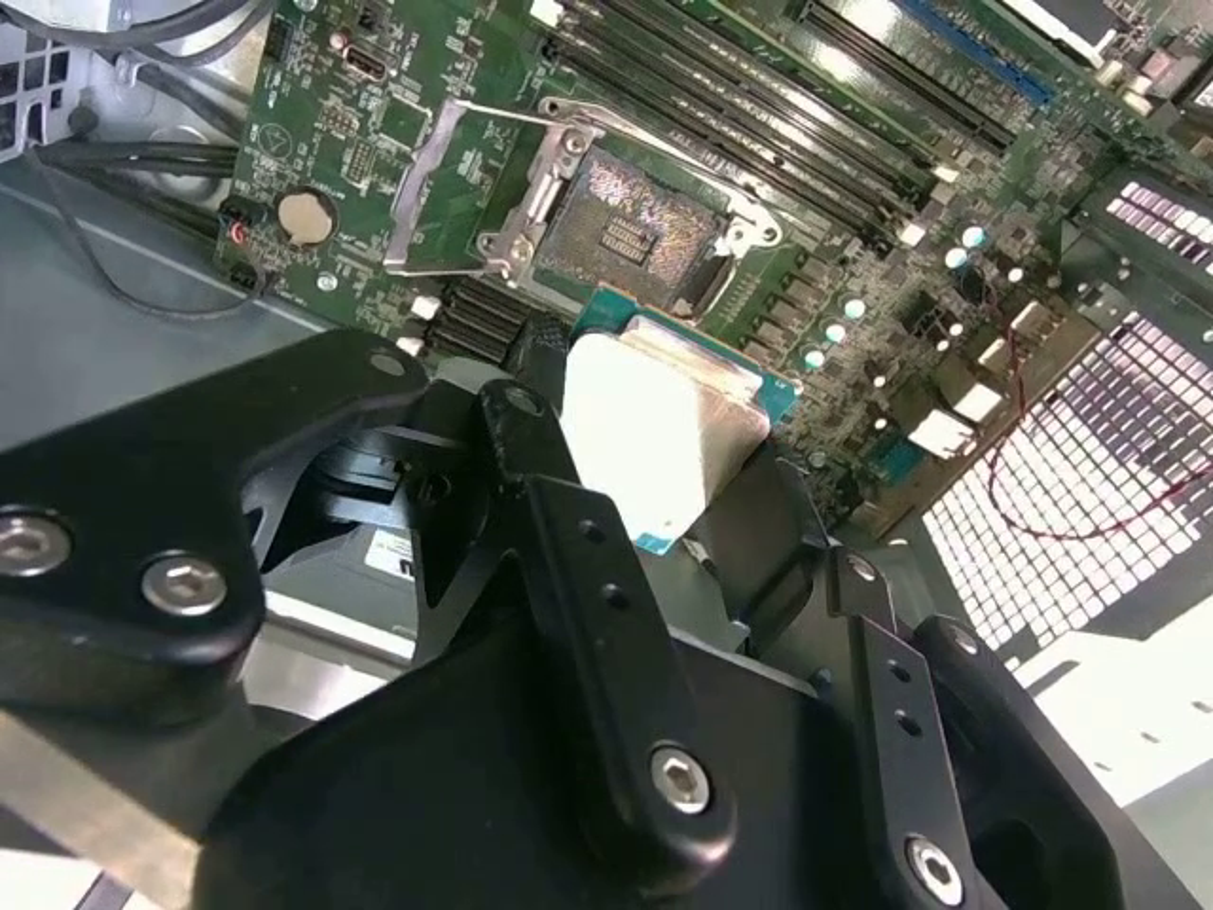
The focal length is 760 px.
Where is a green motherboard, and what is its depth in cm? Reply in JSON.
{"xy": [840, 184], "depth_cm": 27.7}
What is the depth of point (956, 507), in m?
0.306
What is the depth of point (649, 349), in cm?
13.7
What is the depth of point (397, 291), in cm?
30.8
